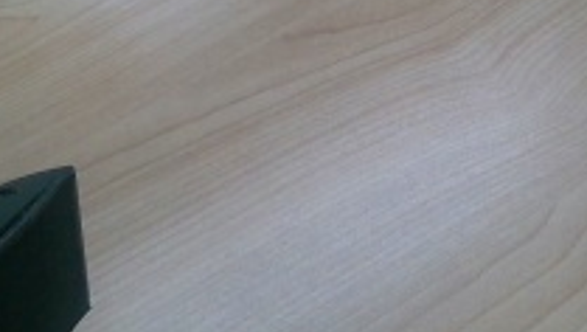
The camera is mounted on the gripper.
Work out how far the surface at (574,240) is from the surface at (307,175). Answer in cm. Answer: ~8.0 cm
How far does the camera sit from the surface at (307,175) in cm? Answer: ~18.5 cm
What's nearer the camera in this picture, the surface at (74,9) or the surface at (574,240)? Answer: The surface at (574,240)
